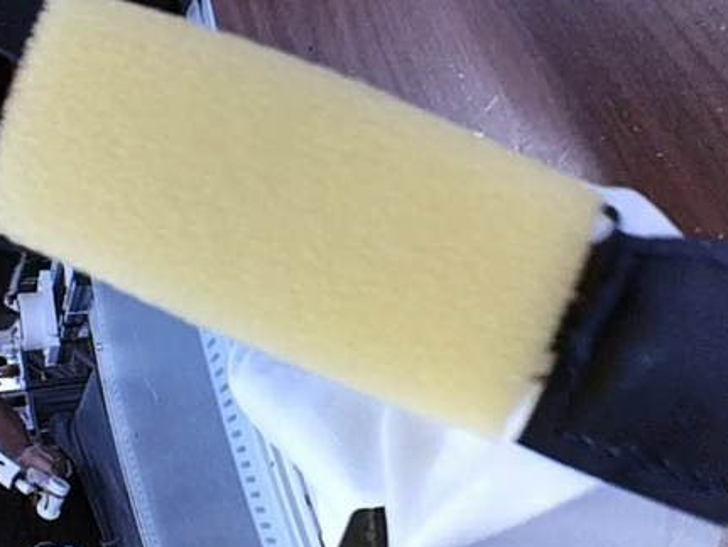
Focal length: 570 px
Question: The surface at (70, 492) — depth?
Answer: 91.6 centimetres

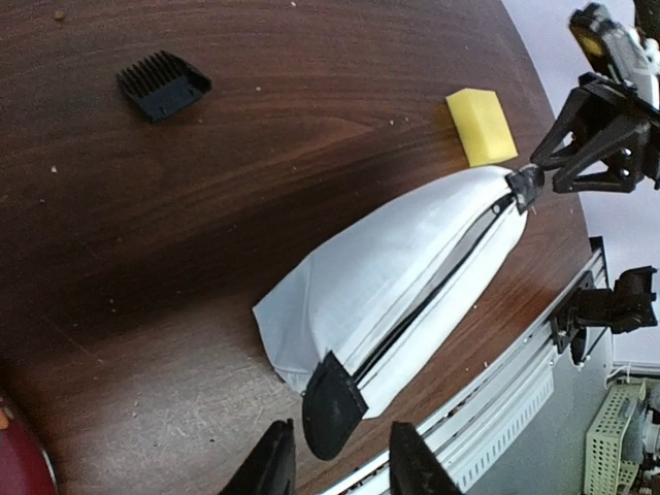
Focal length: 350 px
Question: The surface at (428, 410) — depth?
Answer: 29.9 centimetres

